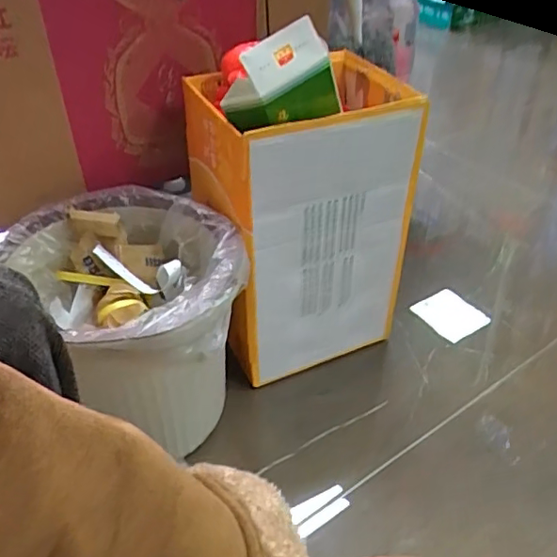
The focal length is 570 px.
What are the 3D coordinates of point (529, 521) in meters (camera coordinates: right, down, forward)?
(0.300, 0.291, 0.683)

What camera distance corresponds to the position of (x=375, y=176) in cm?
66.6

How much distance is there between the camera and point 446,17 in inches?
66.88

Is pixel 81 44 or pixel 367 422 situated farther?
pixel 367 422

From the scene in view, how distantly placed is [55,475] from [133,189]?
51.6 cm

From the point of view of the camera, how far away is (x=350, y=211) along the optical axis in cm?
68.7

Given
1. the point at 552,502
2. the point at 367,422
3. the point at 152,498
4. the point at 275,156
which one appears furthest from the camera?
the point at 367,422

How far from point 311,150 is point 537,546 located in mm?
522

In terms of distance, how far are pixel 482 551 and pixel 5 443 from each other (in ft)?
1.954

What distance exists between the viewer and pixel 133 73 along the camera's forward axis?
0.752 m

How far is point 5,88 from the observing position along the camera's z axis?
0.648 meters

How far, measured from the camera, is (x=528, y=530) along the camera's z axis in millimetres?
676

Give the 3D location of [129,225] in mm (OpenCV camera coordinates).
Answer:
(-191, -68, 729)

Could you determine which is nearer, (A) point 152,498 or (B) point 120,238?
(A) point 152,498

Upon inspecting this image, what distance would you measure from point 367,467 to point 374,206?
333mm

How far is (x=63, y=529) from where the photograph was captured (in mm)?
233

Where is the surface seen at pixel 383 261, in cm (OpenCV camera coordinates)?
(14.2, -2.4, 77.2)

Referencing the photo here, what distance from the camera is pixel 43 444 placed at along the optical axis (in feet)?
0.789

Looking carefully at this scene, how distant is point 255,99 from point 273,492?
1.257 feet

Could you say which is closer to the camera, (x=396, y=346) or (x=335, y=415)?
(x=335, y=415)

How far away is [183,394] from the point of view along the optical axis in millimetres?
651

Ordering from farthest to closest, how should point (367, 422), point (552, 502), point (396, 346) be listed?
1. point (396, 346)
2. point (367, 422)
3. point (552, 502)

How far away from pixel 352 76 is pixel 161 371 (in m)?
0.426
